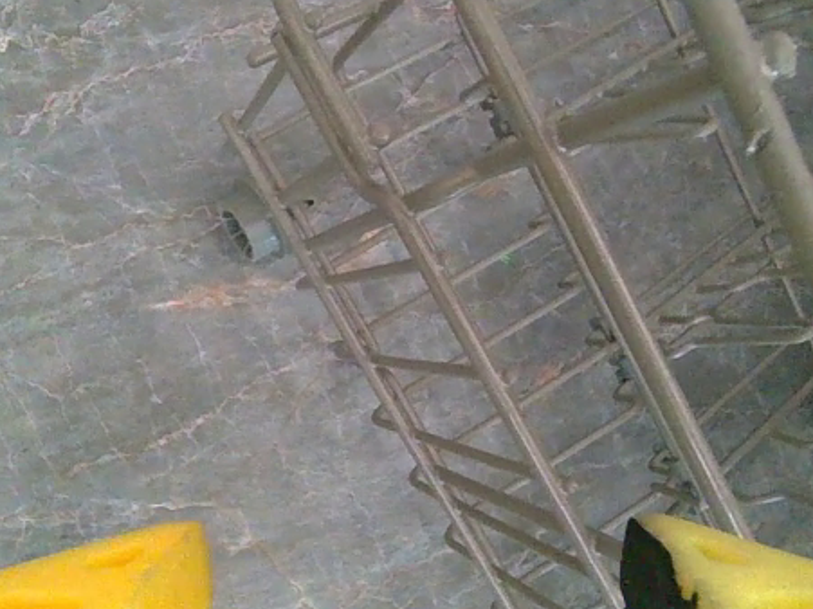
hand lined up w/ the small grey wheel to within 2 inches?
no
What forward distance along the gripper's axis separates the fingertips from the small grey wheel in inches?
6.9 inches
